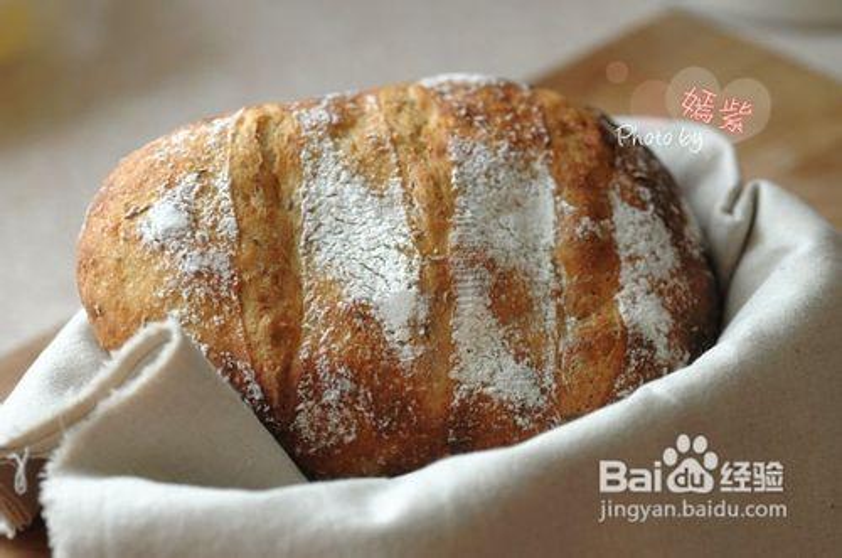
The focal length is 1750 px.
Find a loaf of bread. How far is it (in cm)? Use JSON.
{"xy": [406, 268], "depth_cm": 56.9}
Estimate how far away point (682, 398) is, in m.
0.531
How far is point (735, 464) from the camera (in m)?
0.537
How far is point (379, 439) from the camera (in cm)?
55.1
